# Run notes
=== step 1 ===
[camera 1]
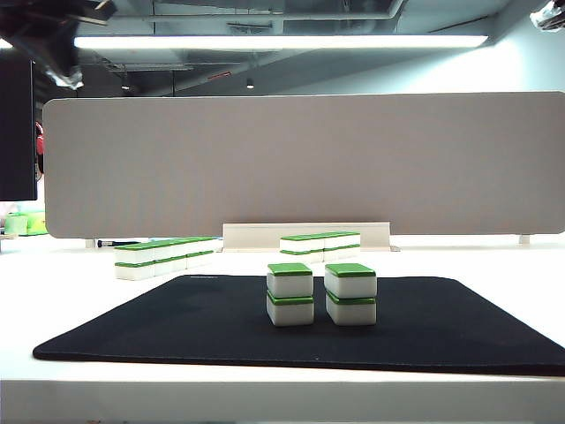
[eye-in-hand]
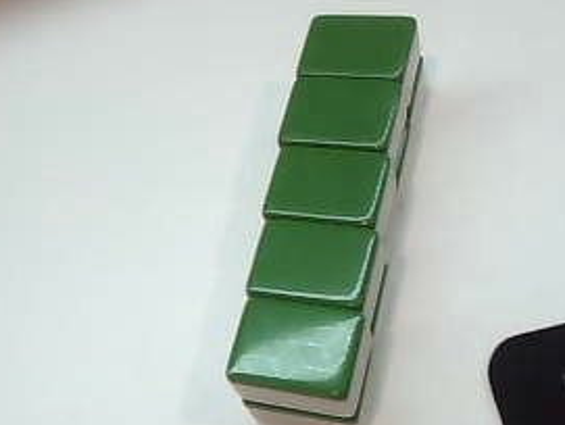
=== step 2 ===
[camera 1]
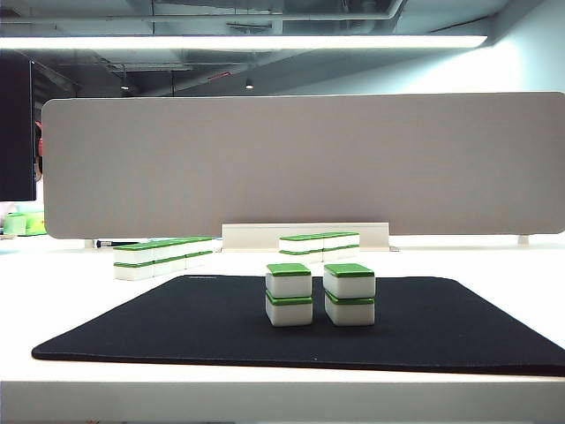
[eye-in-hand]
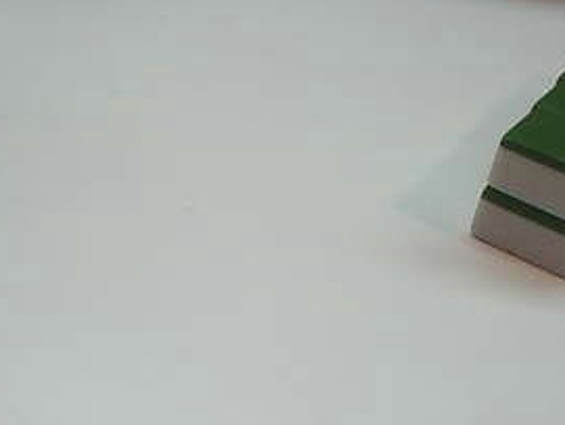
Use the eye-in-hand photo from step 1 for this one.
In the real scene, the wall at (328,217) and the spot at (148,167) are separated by 5 in, point to point.
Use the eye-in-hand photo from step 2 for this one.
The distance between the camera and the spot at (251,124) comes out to 17 in.
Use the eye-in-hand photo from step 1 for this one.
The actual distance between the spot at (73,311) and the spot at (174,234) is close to 2 in.
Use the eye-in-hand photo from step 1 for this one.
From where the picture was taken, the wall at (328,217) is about 14 in away.
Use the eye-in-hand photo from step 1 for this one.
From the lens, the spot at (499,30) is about 17 in away.
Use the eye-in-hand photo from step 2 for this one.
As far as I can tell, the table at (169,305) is 12 in from the camera.
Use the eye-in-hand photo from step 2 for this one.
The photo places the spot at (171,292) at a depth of 12 in.
